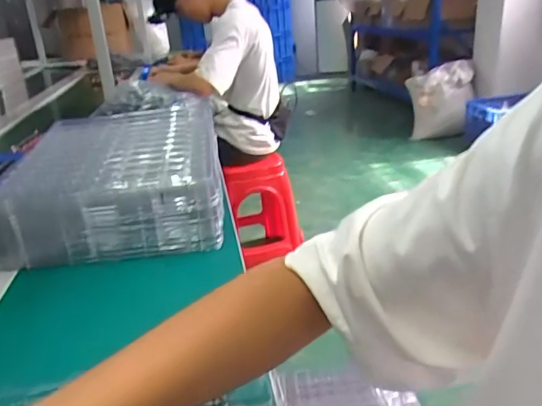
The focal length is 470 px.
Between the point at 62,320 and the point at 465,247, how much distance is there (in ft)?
1.912

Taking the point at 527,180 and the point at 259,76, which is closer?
the point at 527,180

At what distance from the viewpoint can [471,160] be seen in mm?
255

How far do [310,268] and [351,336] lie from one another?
0.050 meters

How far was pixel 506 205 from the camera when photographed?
233mm

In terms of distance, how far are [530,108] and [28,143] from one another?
121.8 centimetres

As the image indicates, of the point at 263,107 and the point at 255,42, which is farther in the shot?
the point at 263,107

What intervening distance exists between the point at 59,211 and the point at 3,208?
2.61 inches

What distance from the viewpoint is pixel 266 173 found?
6.019 ft

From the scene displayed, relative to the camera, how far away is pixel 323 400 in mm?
1020

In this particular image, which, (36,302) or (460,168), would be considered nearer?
(460,168)

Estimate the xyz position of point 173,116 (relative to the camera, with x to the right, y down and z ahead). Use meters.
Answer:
(-0.181, -0.159, 0.872)

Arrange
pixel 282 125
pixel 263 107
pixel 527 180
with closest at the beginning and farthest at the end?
pixel 527 180 < pixel 282 125 < pixel 263 107

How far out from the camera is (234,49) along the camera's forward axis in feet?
5.412

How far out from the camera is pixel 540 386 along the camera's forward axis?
23.3 centimetres

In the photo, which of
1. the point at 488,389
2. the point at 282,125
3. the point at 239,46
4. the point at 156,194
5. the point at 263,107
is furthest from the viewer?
the point at 263,107

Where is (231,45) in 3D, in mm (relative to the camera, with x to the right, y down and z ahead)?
(-137, -541, 1618)

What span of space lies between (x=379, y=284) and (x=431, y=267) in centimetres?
3.4

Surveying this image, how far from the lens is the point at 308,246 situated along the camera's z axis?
0.327m

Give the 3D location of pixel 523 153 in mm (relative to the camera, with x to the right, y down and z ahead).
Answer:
(119, -23, 226)

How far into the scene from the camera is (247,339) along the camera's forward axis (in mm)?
293

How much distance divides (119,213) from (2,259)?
167 mm

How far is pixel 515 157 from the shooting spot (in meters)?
0.230
